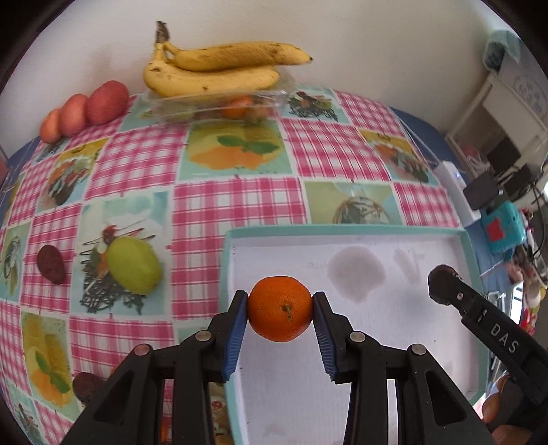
Q1. Ranking point (188, 100) and point (178, 323) by distance from the camera, which comes out farther?
A1. I think point (188, 100).

Q2. Point (121, 226) is how far from the camera?
A2. Close to 15.6cm.

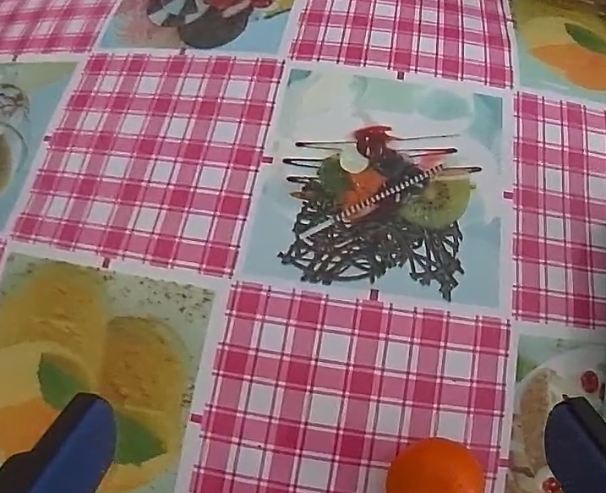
Q3. Ranking point (192, 134) and point (237, 402) by distance from the camera, which comes out farther?
A3. I think point (192, 134).

Q4. Point (369, 352) is how far from the camera?
A4. Close to 20.4cm.

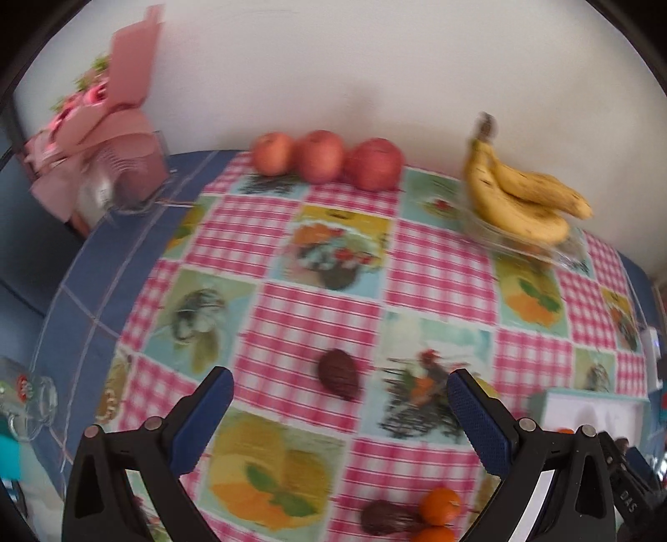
Q5. Ranking point (296, 230) and point (240, 121) by distance from the camera, which comes out farther?
A5. I think point (240, 121).

Q6. Point (217, 493) is how far from the camera?
A6. Close to 15.5cm.

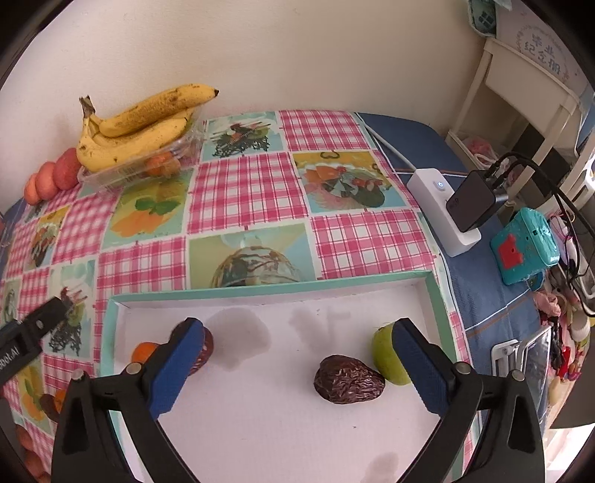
Q7. Ranking point (129, 114) and point (224, 431) by distance from the camera, which comes out farther?
A7. I think point (129, 114).

Q8. Point (340, 285) is how far from the camera?
A8. Close to 17.3cm.

